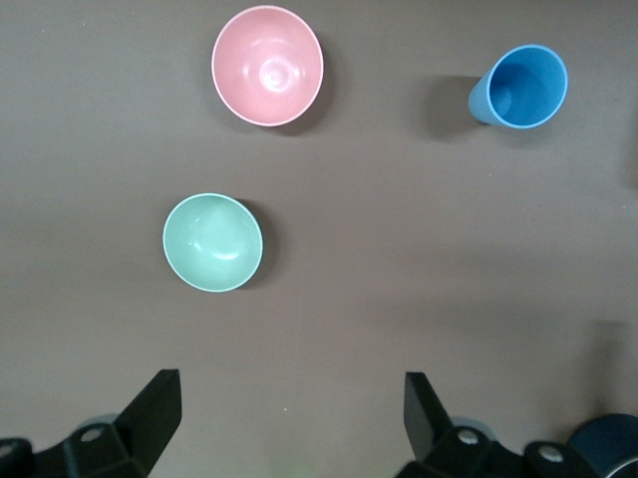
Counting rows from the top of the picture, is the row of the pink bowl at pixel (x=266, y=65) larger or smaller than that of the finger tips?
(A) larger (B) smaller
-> B
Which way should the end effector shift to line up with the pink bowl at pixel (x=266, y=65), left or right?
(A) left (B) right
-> A
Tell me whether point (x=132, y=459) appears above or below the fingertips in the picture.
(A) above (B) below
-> B
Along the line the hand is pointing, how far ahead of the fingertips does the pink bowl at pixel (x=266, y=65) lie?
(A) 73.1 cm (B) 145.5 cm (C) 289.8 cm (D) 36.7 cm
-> D
